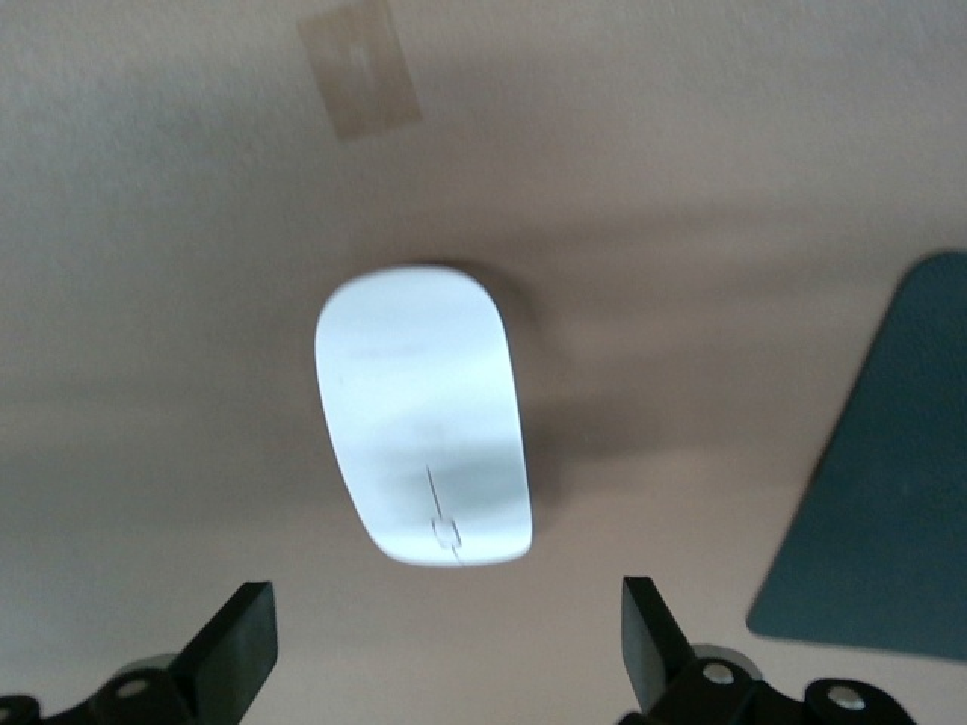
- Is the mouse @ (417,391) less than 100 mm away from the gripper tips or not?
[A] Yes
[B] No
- A
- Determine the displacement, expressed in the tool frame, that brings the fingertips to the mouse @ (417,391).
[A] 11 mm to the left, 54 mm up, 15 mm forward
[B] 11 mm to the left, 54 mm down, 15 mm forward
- A
